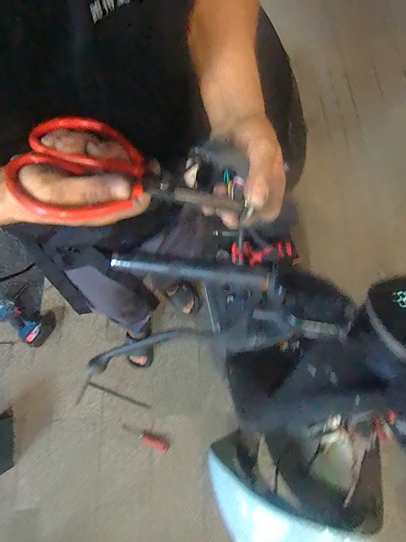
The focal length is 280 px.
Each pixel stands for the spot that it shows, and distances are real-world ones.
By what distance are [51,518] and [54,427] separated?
264 millimetres

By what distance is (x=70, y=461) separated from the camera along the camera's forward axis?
3.216 ft

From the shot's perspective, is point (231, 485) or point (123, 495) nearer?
point (231, 485)

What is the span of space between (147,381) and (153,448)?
0.23m

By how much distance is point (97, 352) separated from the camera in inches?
44.65

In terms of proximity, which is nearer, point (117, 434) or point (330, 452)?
point (330, 452)

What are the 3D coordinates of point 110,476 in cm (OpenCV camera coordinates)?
(-32.2, 71.8, 96.6)

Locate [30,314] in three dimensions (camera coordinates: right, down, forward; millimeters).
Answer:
(-716, 179, 1145)

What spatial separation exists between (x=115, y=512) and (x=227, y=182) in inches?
45.60

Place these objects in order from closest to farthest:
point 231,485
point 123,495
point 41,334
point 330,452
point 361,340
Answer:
point 361,340 < point 231,485 < point 330,452 < point 123,495 < point 41,334

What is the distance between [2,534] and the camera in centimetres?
86.3

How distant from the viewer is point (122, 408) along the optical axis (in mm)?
1065

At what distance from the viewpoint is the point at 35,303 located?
1.16 meters

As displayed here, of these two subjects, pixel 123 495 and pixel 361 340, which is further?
pixel 123 495

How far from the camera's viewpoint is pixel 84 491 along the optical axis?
930mm

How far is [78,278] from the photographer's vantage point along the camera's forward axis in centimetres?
54.3

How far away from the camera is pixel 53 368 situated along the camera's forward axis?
3.618ft

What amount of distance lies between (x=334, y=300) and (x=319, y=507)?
678 millimetres

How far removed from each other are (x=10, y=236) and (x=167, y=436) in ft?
3.54

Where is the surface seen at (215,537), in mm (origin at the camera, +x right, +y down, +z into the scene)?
(44, 955, 994)

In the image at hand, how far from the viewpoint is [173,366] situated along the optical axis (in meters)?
1.14

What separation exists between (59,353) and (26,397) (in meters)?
0.18

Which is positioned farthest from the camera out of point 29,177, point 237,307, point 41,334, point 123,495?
point 41,334
